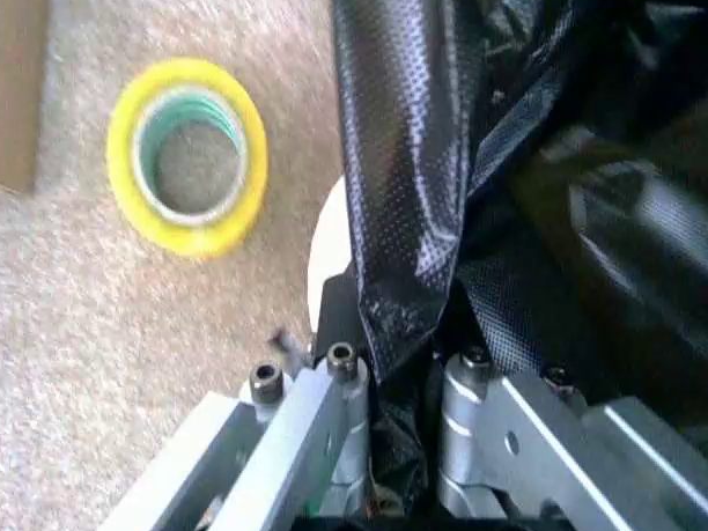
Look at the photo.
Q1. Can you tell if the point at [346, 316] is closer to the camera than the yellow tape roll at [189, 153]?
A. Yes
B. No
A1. A.

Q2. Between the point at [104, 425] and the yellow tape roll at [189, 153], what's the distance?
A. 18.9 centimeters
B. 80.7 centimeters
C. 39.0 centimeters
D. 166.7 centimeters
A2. A.

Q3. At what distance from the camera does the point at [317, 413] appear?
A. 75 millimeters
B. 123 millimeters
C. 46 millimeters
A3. A.

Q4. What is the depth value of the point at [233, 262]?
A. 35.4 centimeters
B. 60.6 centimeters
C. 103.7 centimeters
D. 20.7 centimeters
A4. A.

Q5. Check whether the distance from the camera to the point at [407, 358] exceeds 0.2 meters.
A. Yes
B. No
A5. B.

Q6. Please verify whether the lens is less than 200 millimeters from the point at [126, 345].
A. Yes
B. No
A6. B.

